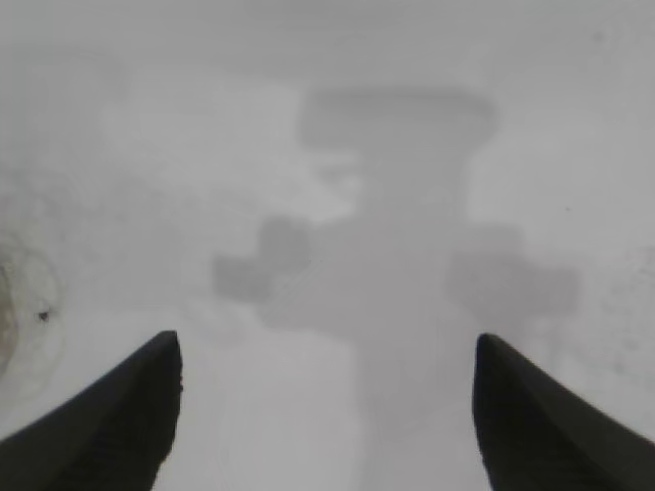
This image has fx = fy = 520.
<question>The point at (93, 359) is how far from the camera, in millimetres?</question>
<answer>~258 mm</answer>
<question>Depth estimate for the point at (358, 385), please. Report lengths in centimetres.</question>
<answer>~24.6 cm</answer>
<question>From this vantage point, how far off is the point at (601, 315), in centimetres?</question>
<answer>~23.9 cm</answer>
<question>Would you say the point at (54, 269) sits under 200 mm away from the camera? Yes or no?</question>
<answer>no</answer>
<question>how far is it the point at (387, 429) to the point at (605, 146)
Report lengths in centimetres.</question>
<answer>~16.2 cm</answer>
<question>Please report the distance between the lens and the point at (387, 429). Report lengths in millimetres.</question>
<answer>~251 mm</answer>
